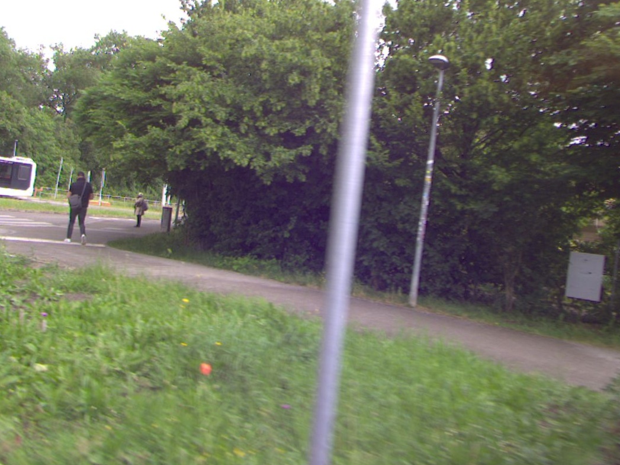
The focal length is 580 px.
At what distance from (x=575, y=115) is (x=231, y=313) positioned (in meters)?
6.43

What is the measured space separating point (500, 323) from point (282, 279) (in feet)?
13.5

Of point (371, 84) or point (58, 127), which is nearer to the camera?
point (371, 84)

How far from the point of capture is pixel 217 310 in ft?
22.3

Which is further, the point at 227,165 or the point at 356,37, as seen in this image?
the point at 227,165

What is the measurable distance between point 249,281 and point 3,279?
431cm

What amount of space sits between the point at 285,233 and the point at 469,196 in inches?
155

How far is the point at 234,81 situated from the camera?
39.8 feet

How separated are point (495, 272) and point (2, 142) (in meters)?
65.7

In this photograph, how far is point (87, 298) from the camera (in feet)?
23.4

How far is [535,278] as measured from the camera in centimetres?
1098

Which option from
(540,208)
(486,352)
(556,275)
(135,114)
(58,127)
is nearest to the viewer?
(486,352)

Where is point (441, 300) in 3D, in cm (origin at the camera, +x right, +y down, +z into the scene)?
(245, 121, 1086)

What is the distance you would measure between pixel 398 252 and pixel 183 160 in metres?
4.78

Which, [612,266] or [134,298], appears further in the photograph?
[612,266]

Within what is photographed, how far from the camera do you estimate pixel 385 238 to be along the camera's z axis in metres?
11.2

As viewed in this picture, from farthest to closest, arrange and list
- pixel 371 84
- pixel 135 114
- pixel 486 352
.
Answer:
pixel 135 114
pixel 486 352
pixel 371 84

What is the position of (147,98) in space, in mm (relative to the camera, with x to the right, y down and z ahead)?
(-3676, -2926, 13279)

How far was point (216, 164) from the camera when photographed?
38.1 ft

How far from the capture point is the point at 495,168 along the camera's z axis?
9371 millimetres

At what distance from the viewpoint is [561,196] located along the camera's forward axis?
33.2ft

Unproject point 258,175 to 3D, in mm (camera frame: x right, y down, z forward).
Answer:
(-979, -1051, 11204)

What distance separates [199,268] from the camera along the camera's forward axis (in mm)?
11935
